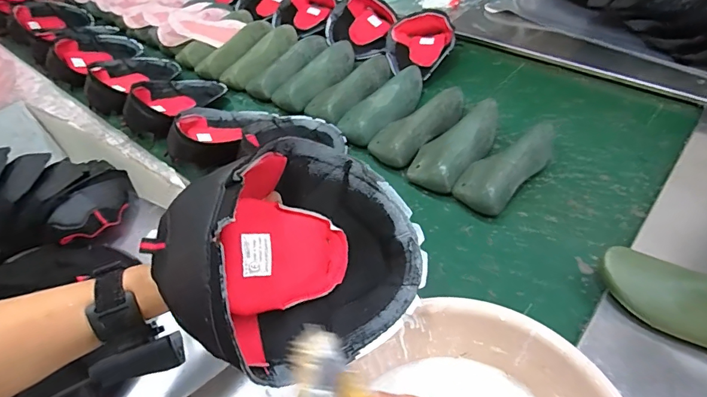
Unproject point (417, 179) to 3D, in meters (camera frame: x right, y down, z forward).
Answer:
(0.121, -0.037, 0.817)

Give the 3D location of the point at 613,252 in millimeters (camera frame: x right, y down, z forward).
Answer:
(356, 73, 595)

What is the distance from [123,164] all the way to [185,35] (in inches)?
22.71

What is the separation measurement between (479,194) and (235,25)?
0.890 m

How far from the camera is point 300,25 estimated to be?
1333 millimetres

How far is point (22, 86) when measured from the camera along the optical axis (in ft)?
3.768

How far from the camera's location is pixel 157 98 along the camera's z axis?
1040mm

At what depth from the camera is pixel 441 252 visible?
2.346ft

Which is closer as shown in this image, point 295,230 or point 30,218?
point 295,230

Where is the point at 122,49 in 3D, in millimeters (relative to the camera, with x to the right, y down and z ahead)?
(-677, -437, 1273)

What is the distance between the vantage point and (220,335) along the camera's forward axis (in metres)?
0.294

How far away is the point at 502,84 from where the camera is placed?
103.2 centimetres

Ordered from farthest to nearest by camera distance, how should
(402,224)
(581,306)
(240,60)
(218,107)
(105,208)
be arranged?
1. (240,60)
2. (218,107)
3. (105,208)
4. (581,306)
5. (402,224)

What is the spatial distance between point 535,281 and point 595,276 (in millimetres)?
87

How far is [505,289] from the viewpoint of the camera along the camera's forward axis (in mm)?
648

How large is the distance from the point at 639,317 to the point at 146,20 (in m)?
1.431

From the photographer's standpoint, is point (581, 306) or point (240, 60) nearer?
point (581, 306)

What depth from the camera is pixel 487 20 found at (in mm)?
1296

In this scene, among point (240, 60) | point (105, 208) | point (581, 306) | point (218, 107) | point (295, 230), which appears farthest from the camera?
point (240, 60)

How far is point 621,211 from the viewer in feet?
2.415

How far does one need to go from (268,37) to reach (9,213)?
73.1cm

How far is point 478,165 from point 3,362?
715 mm

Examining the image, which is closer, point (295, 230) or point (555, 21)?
point (295, 230)
